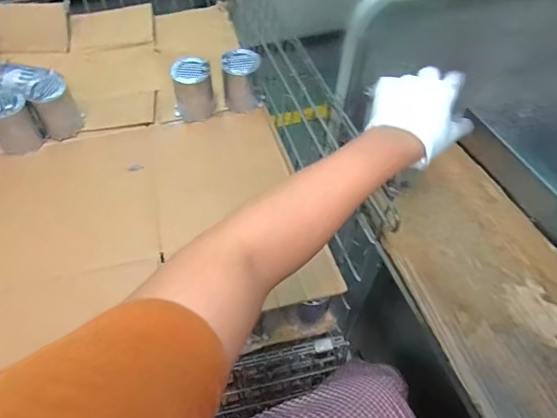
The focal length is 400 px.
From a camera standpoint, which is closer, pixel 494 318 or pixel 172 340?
pixel 172 340

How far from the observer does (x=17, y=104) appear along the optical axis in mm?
777

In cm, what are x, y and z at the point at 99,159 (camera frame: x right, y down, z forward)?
(-38.0, -10.6, 82.1)

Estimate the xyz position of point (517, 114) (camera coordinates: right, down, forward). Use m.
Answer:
(0.362, -0.144, 0.645)

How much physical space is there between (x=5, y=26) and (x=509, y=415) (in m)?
1.30

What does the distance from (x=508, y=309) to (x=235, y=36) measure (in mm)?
1008

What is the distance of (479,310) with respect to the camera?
0.48 metres

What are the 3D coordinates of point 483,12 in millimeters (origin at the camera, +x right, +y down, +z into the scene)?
(311, -300, 641)

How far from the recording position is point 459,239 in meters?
0.55

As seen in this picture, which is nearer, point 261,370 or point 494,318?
point 494,318

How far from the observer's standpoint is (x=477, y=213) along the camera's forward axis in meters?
0.57

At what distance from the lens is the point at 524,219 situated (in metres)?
0.57

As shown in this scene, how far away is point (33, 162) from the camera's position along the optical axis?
2.533ft

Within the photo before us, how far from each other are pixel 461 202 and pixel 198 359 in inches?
19.23

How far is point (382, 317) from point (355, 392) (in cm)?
37.8

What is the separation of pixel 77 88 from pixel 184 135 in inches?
12.98

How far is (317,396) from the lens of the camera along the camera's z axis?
1.936 feet

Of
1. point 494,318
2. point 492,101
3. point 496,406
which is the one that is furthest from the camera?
point 492,101

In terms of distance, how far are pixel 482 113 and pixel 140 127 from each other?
2.236ft

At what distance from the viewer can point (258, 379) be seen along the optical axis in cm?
82.0

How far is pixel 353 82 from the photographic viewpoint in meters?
0.58

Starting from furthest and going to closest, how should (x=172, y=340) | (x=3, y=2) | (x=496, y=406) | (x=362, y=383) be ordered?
(x=3, y=2)
(x=362, y=383)
(x=496, y=406)
(x=172, y=340)

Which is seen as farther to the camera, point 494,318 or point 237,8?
point 237,8
